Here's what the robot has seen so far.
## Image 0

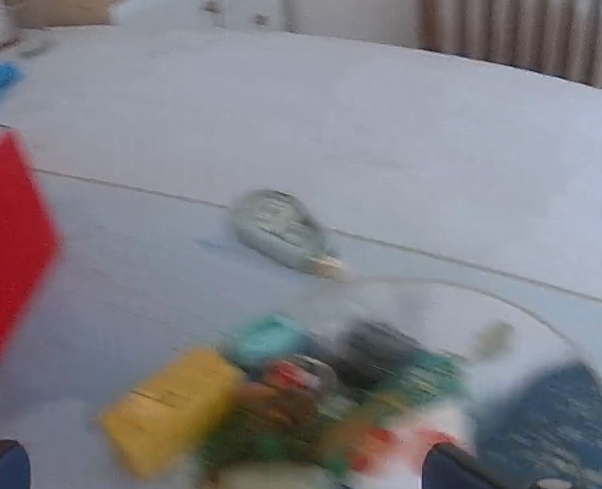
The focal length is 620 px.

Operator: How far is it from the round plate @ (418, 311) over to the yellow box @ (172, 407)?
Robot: 15.9 centimeters
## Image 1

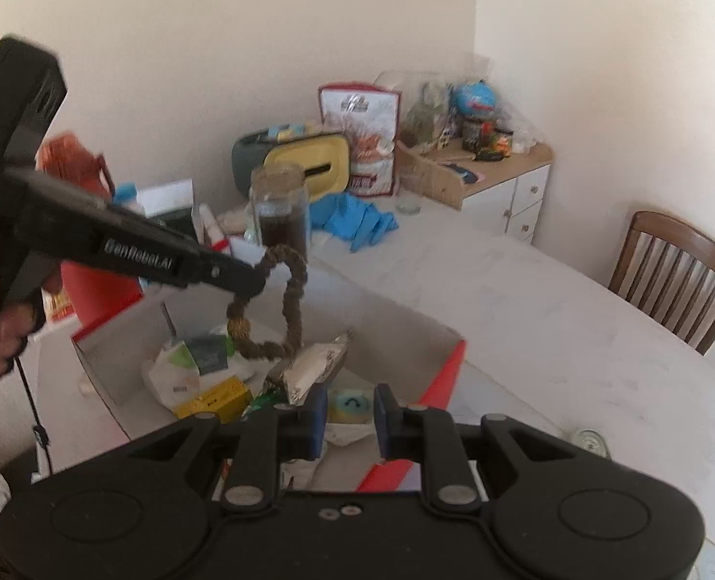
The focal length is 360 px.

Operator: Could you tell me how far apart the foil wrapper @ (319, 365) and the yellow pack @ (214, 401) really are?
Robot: 10.0 centimeters
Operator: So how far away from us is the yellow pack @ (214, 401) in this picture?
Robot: 29.2 centimeters
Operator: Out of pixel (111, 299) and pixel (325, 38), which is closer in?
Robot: pixel (111, 299)
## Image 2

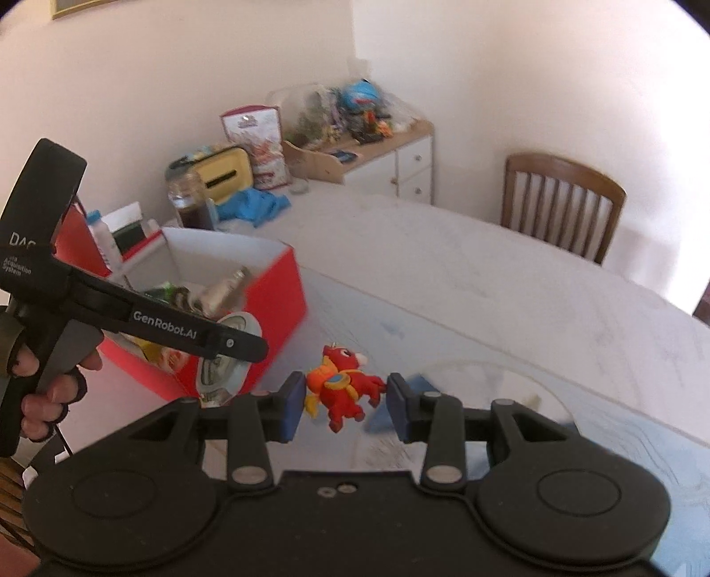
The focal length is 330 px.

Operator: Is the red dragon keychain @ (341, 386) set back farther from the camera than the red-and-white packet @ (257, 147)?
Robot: no
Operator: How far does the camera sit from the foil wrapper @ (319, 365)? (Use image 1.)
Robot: 31.2 centimeters
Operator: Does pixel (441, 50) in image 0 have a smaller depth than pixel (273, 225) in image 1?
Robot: no
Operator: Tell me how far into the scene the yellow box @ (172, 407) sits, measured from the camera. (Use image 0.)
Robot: 28.8 centimeters
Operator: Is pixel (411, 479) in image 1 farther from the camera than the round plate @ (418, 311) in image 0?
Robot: no
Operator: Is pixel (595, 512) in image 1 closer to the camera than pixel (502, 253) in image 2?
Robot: yes
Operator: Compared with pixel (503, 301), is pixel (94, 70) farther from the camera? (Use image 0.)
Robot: yes
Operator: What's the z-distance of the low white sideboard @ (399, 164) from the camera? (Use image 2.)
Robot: 102.4 centimeters
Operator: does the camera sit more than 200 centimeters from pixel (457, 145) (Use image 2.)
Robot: no
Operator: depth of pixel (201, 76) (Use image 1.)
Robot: 54.7 centimeters
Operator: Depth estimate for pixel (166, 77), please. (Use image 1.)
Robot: 50.2 centimeters
